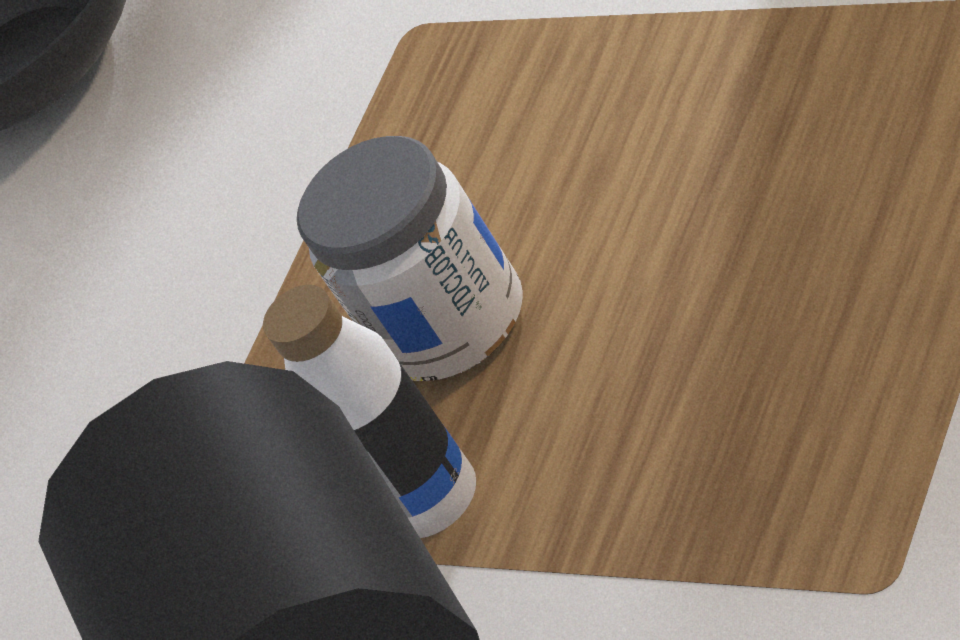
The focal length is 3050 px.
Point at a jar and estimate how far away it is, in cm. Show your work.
Position in the image: (409, 256)
Edge pixels: (338, 155), (481, 360)
Size in the image = √((481 - 338)² + (360 - 155)²) = 250 px
Real size ≈ 11.1 cm
Depth = focal length · real size / size in the image = 3050 · 11.1 / 250 = 135.4 cm
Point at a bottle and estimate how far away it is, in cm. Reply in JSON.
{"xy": [375, 405], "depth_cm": 125.6}
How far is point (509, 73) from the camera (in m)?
1.486
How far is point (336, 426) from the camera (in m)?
0.915
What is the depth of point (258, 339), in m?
1.440
